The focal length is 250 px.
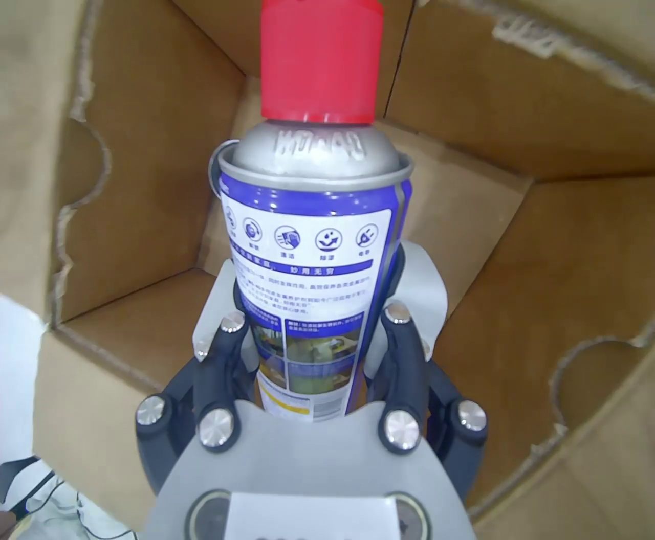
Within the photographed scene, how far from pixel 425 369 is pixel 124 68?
0.691 ft

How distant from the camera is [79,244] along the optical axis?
0.490ft

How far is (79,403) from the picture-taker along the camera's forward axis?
0.492 ft

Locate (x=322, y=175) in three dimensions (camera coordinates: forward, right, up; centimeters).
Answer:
(5.8, 0.1, 2.1)

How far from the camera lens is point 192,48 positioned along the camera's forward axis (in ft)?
0.534

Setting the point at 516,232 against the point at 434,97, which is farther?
the point at 516,232

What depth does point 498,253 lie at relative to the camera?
0.718ft

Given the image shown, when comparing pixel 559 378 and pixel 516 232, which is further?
pixel 516 232

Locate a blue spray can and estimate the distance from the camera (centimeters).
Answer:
(306, 246), 6.3 centimeters

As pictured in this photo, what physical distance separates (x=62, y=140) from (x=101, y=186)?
0.033m

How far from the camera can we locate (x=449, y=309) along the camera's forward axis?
9.84 inches

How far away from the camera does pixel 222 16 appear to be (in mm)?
136

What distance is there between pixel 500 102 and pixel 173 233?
0.874 feet

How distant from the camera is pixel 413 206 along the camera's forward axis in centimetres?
23.1

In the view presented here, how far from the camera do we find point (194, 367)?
79mm

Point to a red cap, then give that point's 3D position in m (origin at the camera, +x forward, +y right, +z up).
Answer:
(320, 61), at (0.053, 0.000, 0.046)

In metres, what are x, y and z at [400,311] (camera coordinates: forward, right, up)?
(0.080, 0.027, -0.016)

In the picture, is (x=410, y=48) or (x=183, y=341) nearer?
(x=410, y=48)

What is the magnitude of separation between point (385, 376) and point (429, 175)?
20.4 cm
